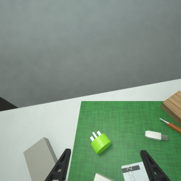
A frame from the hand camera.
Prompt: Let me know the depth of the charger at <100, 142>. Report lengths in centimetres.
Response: Around 29.0 centimetres.

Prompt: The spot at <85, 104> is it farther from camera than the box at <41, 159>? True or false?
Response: true

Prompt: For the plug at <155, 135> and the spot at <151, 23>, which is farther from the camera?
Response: The spot at <151, 23> is further.

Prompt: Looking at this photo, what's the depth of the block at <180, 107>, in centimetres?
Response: I'd estimate 30.0 centimetres.

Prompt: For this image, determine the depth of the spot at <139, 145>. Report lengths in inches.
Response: 12.0 inches.

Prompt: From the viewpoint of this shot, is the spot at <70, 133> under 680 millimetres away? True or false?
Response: true

